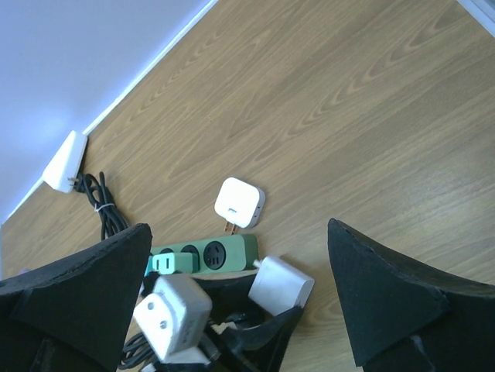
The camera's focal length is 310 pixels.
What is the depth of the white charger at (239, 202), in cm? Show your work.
Physical size ≈ 5.7 cm
Opposite edges: (231, 223), (247, 184)
Size in pixels = √((247 - 231)² + (223 - 184)²) = 42 px
Distance = focal length · physical size / size in pixels = 310 · 5.7 / 42 = 42.1 cm
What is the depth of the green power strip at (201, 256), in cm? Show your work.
Physical size ≈ 4.3 cm
Opposite edges: (200, 240), (203, 273)
Size in pixels = √((203 - 200)² + (273 - 240)²) = 33 px
Distance = focal length · physical size / size in pixels = 310 · 4.3 / 33 = 40.4 cm
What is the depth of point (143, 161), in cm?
55.6
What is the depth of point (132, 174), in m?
0.57
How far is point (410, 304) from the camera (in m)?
0.07
